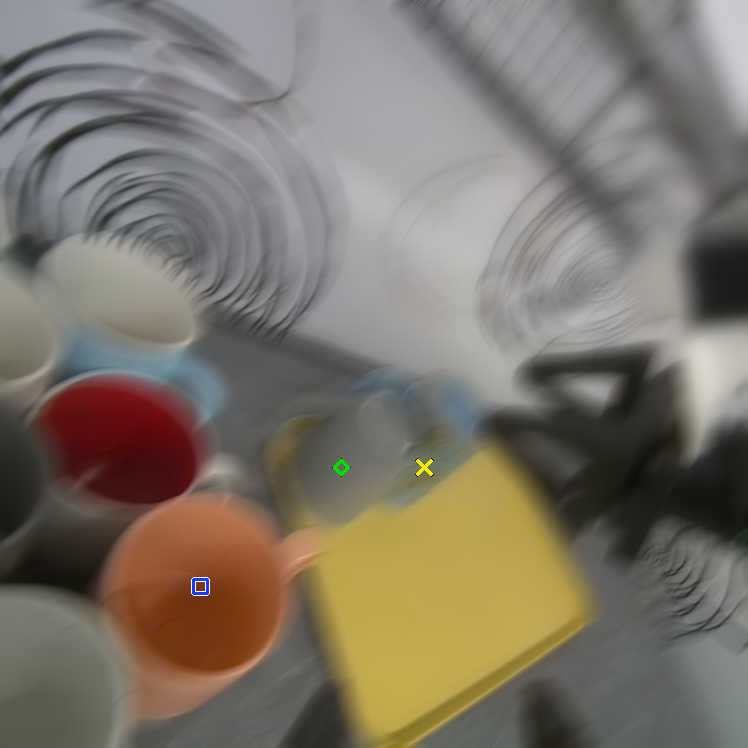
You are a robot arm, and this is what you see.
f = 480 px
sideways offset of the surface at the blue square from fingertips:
149 millimetres left
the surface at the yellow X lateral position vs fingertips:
6 millimetres left
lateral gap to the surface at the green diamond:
71 millimetres left
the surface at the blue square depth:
309 millimetres
